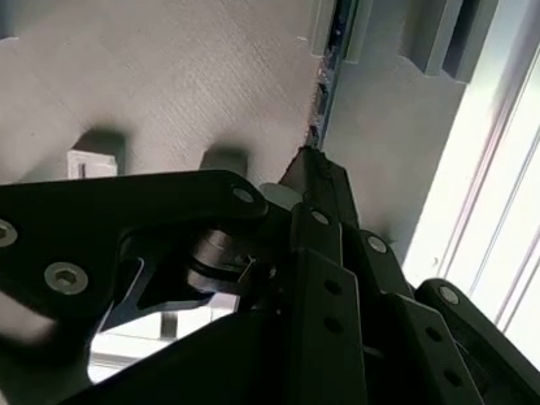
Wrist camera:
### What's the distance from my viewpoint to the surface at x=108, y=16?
17.6 cm

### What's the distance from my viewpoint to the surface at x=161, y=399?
6.7 cm

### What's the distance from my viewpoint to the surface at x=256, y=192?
12.3 cm

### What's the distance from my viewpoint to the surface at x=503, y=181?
20.7 cm

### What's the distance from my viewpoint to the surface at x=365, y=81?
18.3 cm

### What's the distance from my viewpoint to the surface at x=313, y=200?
14.0 cm

